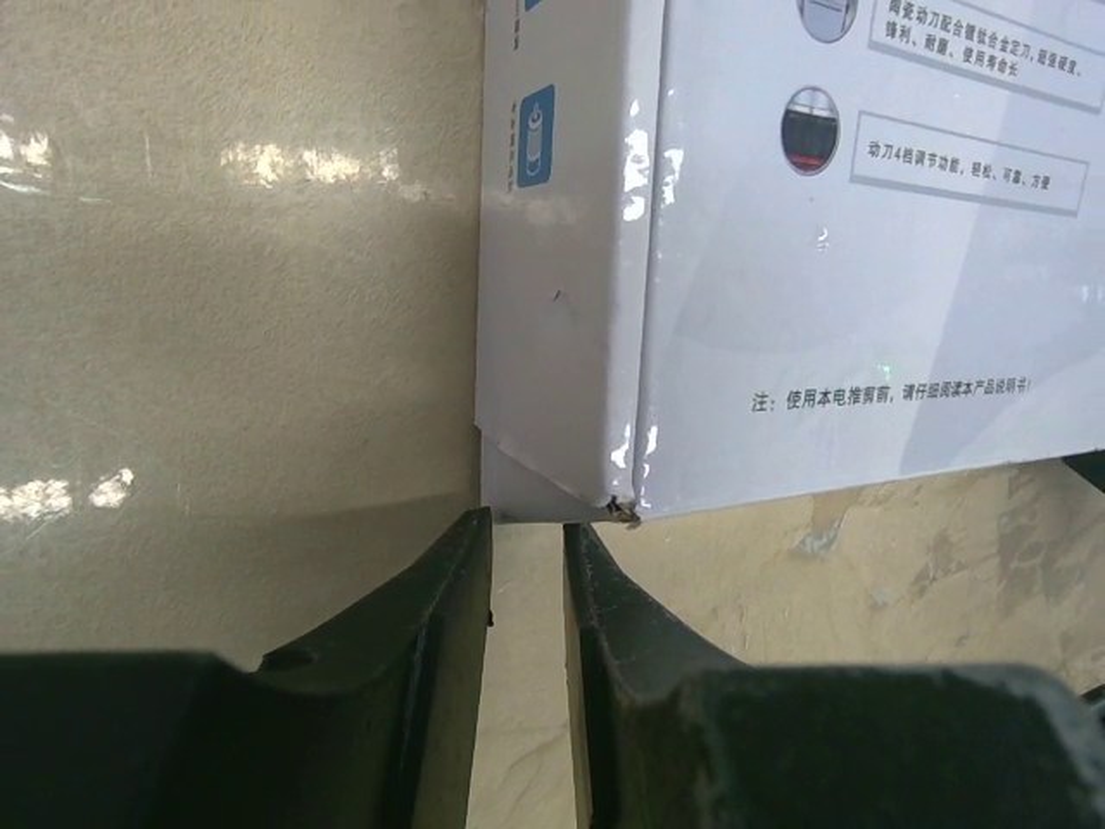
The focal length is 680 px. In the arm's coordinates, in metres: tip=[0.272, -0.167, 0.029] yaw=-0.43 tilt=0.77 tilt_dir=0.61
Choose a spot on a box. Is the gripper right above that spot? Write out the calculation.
Box: at (829, 259)
Where the gripper would land: (524, 529)
Error right in the image: about 0.042 m
Error up in the image: about 0.059 m
Image right, in the arm's axes = (cos(yaw), sin(yaw)) = (cos(-0.43), sin(-0.43)) = (0.909, -0.417)
Image up, in the arm's axes = (-sin(yaw), cos(yaw)) = (0.417, 0.909)
Move = error right * image right + error up * image up = 0.042 * (0.909, -0.417) + 0.059 * (0.417, 0.909) = (0.063, 0.036) m
Goal = tip + move = (0.272, -0.167) + (0.063, 0.036) = (0.335, -0.131) m
Distance to move = sqrt(0.063^2 + 0.036^2) = 0.073 m
Lined up (within 0.02 m)? 0.073 >= 0.02, so no
